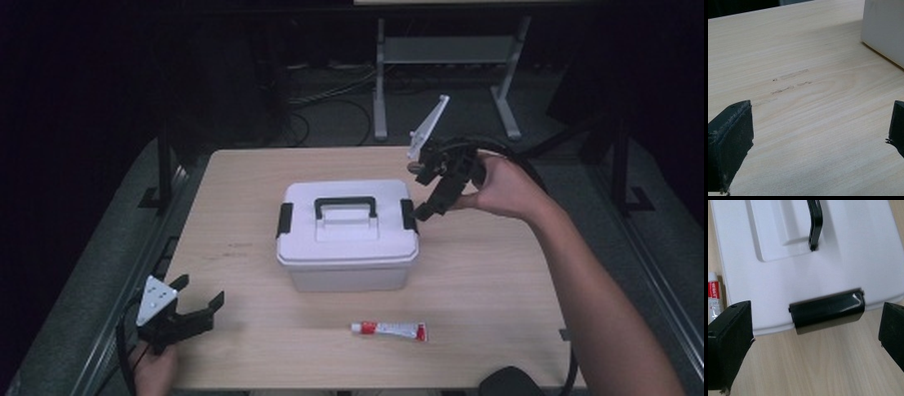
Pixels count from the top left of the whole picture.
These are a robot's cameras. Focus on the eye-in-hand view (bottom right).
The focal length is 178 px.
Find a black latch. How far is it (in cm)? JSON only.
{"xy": [826, 310], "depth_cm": 16.2}
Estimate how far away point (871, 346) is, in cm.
30.3
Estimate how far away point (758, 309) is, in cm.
16.1
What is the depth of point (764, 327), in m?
0.159
